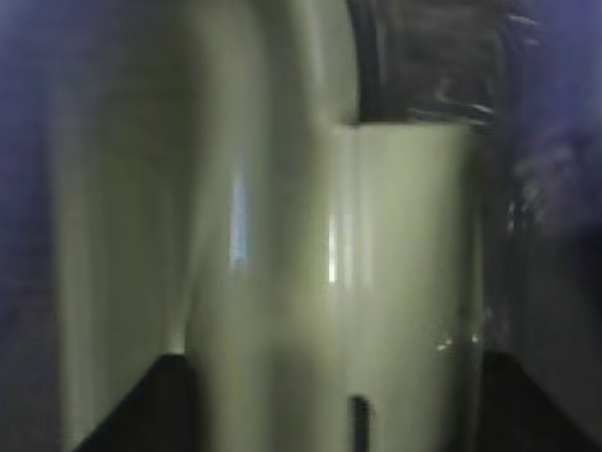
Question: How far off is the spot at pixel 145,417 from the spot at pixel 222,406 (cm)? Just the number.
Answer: 0.9

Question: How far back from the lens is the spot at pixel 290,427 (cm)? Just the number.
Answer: 9.0

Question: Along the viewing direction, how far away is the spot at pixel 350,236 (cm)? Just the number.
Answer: 8.5

